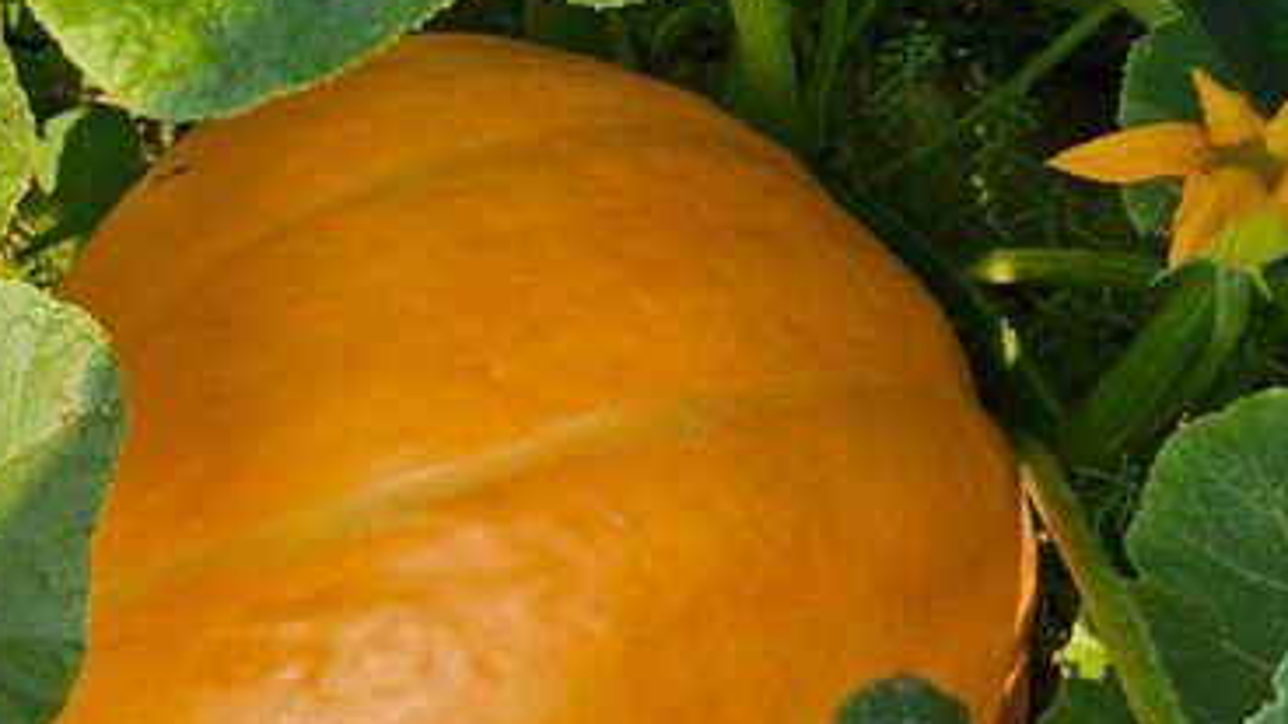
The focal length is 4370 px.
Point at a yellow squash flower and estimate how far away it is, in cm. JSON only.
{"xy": [1237, 173], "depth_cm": 193.0}
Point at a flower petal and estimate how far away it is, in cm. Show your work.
Pixel: (1139, 155)
Edge pixels: (1051, 162), (1205, 148)
Size in the image = sqrt((1205 - 1051)**2 + (162 - 148)**2) = 155 px
True size ~ 6.8 cm
Distance from the camera = focal length * true size / size in the image = 4370 * 6.8 / 155 = 191.7 cm
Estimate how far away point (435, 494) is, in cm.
192.6
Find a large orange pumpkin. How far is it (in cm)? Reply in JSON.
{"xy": [498, 561], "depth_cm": 192.7}
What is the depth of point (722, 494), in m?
1.956
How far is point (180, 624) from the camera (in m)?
1.947
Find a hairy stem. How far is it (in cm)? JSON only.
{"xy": [1107, 610], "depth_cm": 202.4}
